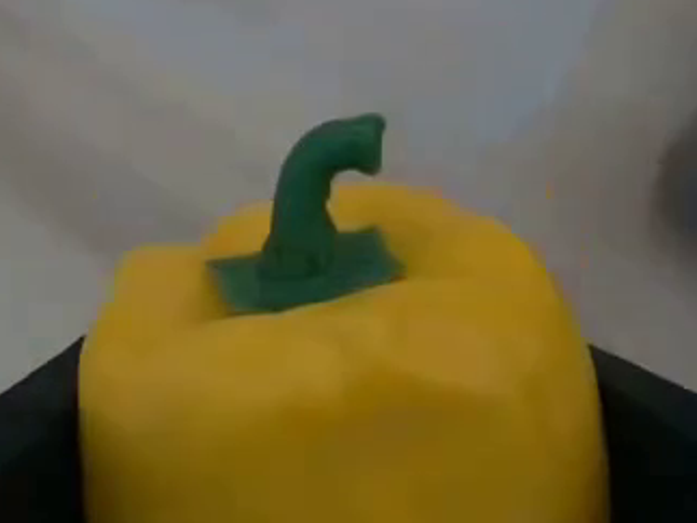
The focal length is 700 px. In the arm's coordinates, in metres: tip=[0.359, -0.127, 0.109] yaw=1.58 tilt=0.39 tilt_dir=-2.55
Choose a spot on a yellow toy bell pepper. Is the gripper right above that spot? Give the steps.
Yellow toy bell pepper: pixel (344, 450)
Going straight down, the gripper lands at: (345, 366)
Error right in the picture ≈ 0.004 m
Error up in the picture ≈ -0.004 m
Picture right, in the arm's axes = (cos(yaw), sin(yaw)) = (cos(1.58), sin(1.58)) = (-0.009, 1.000)
Picture up, in the arm's axes = (-sin(yaw), cos(yaw)) = (-1.000, -0.009)
Move = error right × picture right + error up × picture up = 0.004 × (-0.009, 1.000) + (-0.004) × (-1.000, -0.009) = (0.004, 0.004) m
New position = tip + move = (0.359, -0.127) + (0.004, 0.004) = (0.363, -0.123) m
Length of the move = √(0.004² + 0.004²) = 0.006 m
Lined up (within 0.02 m)? 0.006 < 0.02, so yes
